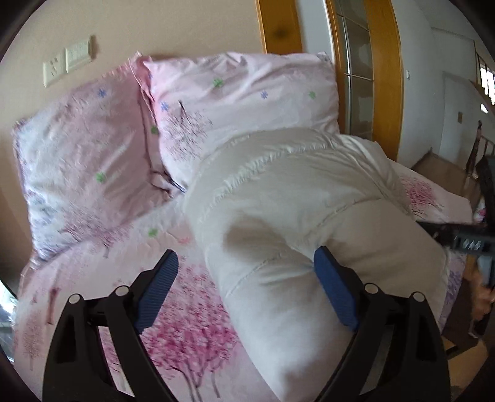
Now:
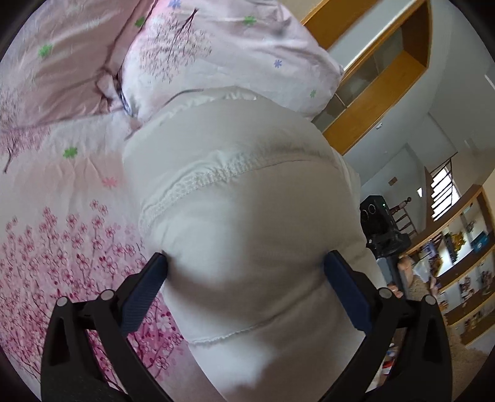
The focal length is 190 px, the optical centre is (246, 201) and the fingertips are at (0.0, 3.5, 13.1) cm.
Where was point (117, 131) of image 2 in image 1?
[181, 208]
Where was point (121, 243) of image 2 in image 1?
[197, 274]
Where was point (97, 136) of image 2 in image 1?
[169, 216]
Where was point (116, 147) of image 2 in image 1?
[183, 218]
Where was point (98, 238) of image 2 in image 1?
[181, 276]
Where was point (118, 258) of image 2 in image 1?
[196, 284]
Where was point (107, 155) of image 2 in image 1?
[179, 225]
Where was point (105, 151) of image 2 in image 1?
[177, 223]
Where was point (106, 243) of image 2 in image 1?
[187, 277]
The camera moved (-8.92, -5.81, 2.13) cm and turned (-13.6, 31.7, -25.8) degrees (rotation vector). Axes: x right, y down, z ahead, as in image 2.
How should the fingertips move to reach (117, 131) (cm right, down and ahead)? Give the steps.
Same point in image 1: (181, 208)
Lens distortion: too large to triangulate
Depth by eye ≈ 22.9 cm
Right of the camera ≈ -20.1 cm
Down from the camera ≈ -10.8 cm
From the fingertips = (right, down, depth) - fingertips = (-20.1, -10.8, 22.9) - (0.0, 3.5, 13.1) = (-20.1, -14.3, 9.8) cm
Would closing now pinch that exact spot? no
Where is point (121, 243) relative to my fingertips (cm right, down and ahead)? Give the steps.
Same point in image 1: (197, 274)
Lens distortion: too large to triangulate
Depth by eye ≈ 15.6 cm
Right of the camera ≈ -12.5 cm
Down from the camera ≈ 4.2 cm
From the fingertips = (right, down, depth) - fingertips = (-12.5, 4.2, 15.6) - (0.0, 3.5, 13.1) = (-12.5, 0.7, 2.5) cm
Would closing now pinch that exact spot? no
